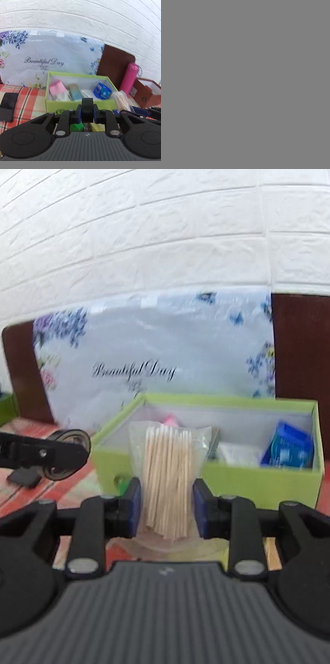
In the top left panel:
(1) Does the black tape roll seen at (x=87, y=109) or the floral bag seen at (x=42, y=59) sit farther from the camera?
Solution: The floral bag is the more distant one.
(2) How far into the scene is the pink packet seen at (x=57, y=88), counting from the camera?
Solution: Estimated at 37.8 centimeters.
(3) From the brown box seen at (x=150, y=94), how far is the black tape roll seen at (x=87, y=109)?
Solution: Looks like 42.6 centimeters.
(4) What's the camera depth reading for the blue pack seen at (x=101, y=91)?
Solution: 39.3 centimeters or so.
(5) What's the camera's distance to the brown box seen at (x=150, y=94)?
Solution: That's 39.8 centimeters.
